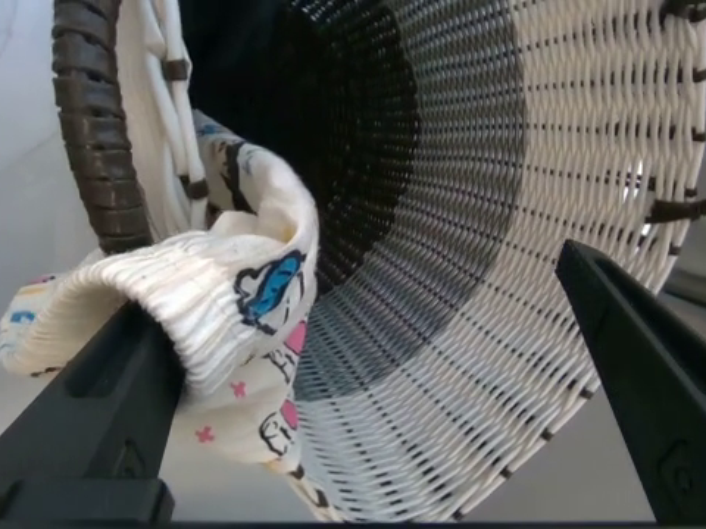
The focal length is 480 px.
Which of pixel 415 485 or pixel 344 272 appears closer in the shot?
pixel 415 485

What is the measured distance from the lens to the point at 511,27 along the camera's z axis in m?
0.422

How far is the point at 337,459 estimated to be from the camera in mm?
379

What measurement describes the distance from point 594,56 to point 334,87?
1.114 ft

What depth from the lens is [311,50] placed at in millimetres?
615

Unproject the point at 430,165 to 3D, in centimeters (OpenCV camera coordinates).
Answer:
(8.9, -11.4, 54.9)

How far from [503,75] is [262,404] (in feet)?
1.265

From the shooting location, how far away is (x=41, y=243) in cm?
54.0

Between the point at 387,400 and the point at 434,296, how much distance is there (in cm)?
12.0

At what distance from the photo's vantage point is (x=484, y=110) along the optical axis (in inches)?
18.82

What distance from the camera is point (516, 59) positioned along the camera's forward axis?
1.417 feet

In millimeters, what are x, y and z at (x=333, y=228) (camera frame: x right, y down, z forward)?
(-27, -49, 646)

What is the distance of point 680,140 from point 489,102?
183 mm

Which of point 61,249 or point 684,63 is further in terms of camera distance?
point 61,249

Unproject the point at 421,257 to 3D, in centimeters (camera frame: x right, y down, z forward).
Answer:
(7.6, -0.7, 53.1)

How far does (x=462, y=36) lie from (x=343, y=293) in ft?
1.007

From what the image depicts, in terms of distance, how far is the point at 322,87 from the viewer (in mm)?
638

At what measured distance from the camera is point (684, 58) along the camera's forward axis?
318mm

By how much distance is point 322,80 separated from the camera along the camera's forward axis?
2.080 feet

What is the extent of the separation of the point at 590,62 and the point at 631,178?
0.103 meters
